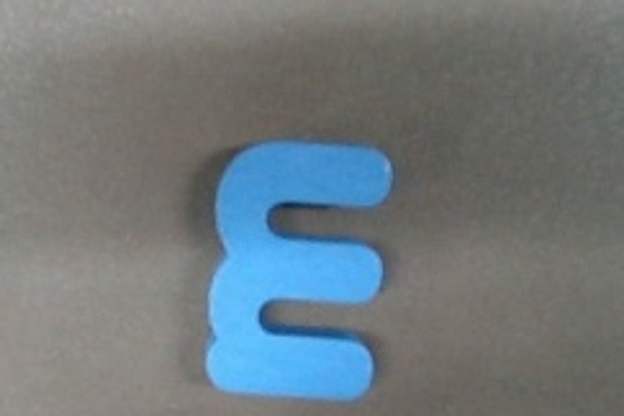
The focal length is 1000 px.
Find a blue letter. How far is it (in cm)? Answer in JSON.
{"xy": [265, 268], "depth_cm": 14.2}
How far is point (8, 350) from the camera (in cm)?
15.0
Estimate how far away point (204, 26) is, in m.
0.14
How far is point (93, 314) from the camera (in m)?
0.15
